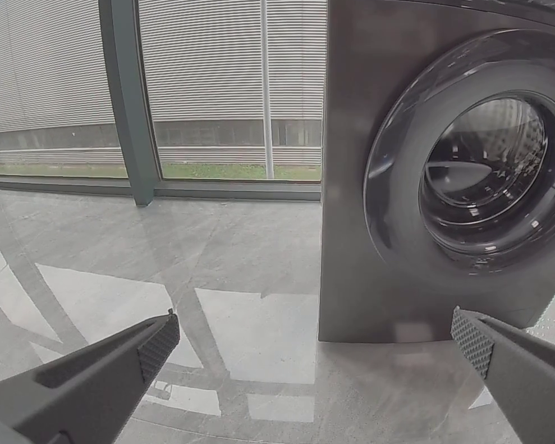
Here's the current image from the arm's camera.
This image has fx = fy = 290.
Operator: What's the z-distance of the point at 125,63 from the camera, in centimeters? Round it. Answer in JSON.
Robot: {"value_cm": 96}
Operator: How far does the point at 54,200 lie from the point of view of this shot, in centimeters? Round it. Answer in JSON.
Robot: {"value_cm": 134}
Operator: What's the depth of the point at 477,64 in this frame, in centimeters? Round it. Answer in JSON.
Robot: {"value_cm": 30}
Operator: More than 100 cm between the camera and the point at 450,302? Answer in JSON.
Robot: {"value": false}
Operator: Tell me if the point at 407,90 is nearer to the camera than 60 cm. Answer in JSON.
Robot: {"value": true}
